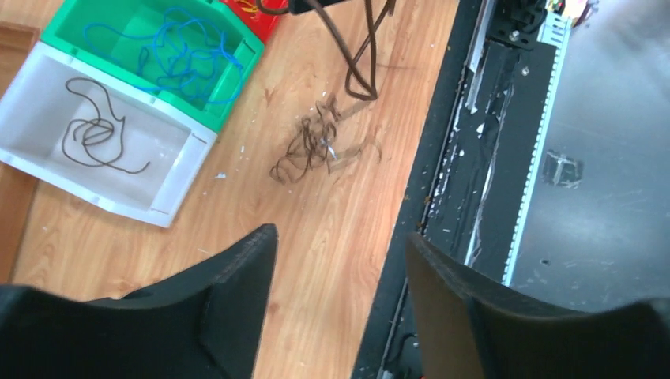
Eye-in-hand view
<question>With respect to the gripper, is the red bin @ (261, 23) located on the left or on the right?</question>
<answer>left</answer>
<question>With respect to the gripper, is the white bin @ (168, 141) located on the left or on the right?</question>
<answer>left</answer>
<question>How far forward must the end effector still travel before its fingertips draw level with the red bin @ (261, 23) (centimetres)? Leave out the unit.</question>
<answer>32.4</answer>
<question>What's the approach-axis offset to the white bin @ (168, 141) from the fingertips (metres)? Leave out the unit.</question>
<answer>0.227</answer>
